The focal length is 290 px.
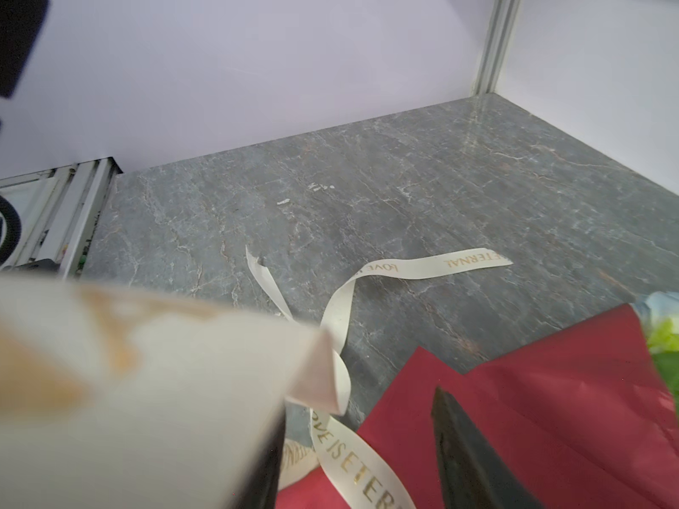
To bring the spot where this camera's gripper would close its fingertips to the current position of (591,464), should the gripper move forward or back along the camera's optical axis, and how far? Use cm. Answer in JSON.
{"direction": "forward", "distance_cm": 5.1}

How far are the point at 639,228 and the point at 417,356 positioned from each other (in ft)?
1.05

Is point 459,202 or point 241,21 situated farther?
point 241,21

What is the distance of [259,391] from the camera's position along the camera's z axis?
86 mm

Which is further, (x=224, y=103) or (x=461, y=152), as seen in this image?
(x=224, y=103)

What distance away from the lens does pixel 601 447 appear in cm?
15.5

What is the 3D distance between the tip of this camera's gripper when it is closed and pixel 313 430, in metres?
0.12

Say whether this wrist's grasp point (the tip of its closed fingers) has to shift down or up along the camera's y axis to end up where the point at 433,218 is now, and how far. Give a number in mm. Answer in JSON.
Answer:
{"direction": "up", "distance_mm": 89}

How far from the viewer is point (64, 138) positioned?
0.46 meters

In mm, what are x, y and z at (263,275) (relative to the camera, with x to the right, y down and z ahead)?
(-78, 20, 309)

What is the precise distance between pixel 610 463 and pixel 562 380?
4.2 centimetres

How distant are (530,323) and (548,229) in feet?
0.43

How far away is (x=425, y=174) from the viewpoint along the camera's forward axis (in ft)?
1.31

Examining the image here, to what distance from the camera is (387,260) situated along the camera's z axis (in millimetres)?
307

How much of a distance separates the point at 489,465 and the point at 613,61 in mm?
576

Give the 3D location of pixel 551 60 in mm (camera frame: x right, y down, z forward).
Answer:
(368, -315, 462)

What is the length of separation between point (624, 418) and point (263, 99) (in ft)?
1.85

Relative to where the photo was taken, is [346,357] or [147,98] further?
[147,98]

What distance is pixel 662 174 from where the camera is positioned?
0.36 meters

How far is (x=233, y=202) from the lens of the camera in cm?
39.1

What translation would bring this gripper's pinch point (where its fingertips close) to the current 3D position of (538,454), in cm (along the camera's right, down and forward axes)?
(10.8, 5.9, 6.2)

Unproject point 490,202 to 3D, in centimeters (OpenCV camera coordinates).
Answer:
(19.5, -6.3, 35.3)

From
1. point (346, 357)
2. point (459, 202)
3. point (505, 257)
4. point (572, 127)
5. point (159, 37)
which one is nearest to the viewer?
point (346, 357)

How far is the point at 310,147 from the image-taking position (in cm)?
46.8

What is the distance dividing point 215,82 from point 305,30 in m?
0.16

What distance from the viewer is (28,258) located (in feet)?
1.15

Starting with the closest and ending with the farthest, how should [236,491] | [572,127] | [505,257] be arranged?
[236,491]
[505,257]
[572,127]
